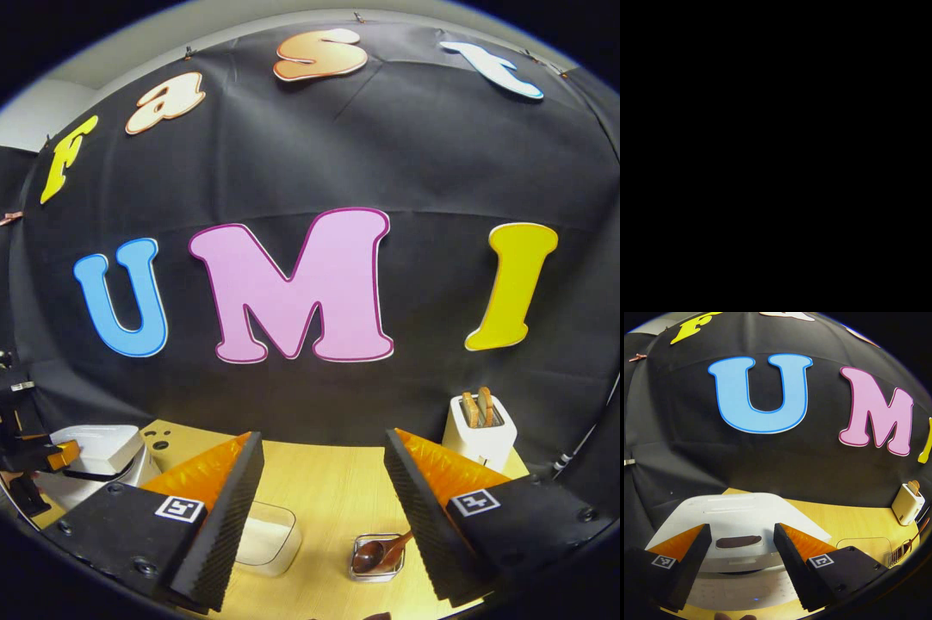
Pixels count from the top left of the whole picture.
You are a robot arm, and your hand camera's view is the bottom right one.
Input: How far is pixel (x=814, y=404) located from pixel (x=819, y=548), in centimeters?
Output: 39.0 centimeters
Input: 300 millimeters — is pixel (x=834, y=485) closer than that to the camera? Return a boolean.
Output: False
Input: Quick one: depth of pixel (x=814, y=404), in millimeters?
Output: 357 millimeters
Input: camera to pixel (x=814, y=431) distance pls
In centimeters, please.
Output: 39.9 centimeters
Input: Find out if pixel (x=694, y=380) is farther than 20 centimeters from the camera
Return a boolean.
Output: True
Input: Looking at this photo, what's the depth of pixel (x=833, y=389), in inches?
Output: 12.8 inches
